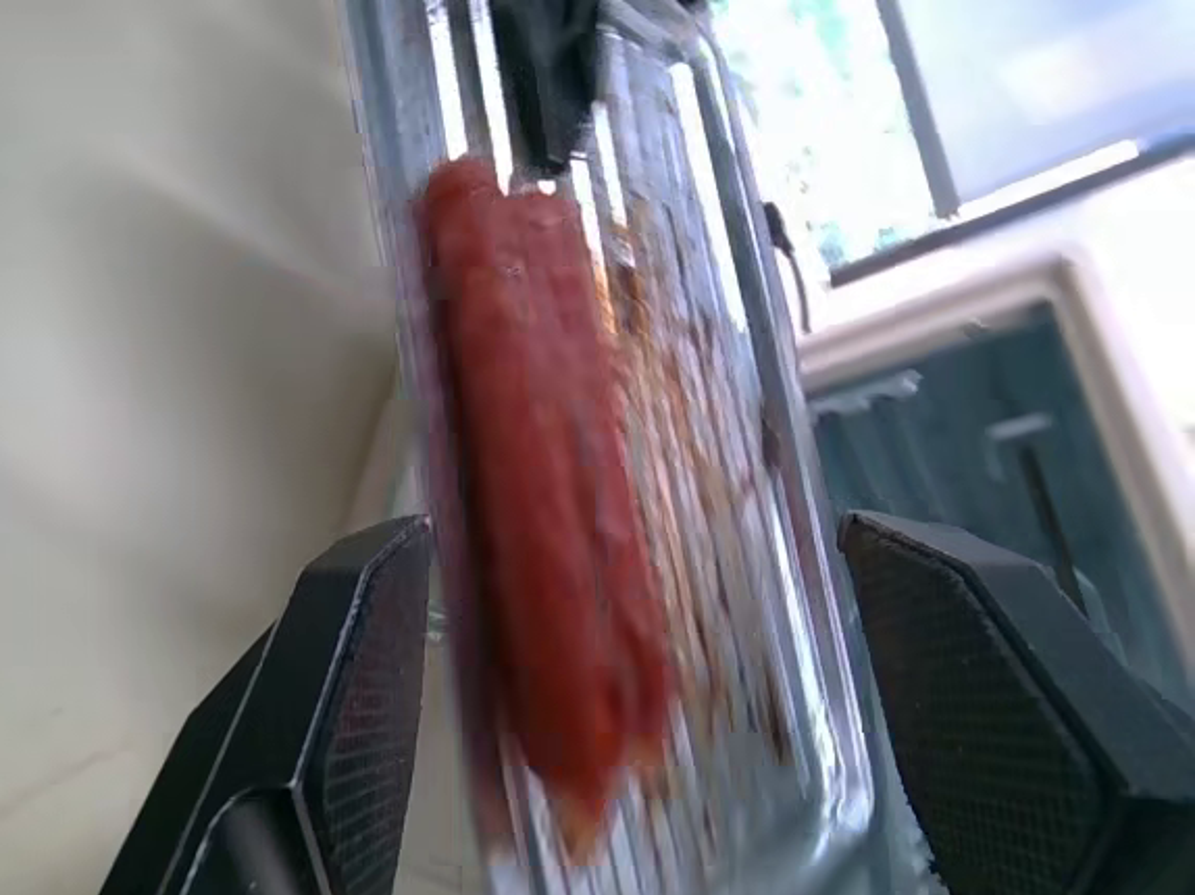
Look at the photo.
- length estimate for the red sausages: 9.3 centimetres
